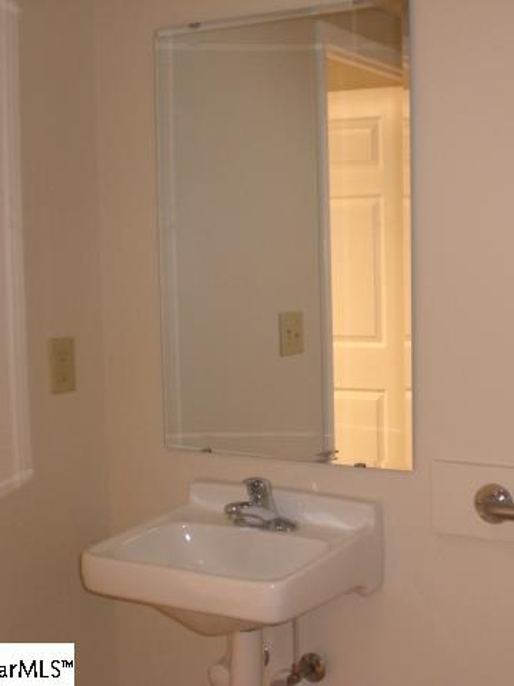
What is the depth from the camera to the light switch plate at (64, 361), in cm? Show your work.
Opposite edges: (61, 336), (63, 393)
True size across the line of sight ~ 12.3 cm
Apparent size = sqrt((63 - 61)**2 + (393 - 336)**2) = 57 px
Focal length ~ 1000 px
Depth = focal length * true size / apparent size = 1000 * 12.3 / 57 = 215.8 cm
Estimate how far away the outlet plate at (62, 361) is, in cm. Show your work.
Opposite edges: (61, 336), (63, 394)
True size across the line of sight ~ 12.3 cm
Apparent size = sqrt((63 - 61)**2 + (394 - 336)**2) = 58 px
Depth = focal length * true size / apparent size = 1000 * 12.3 / 58 = 212.1 cm
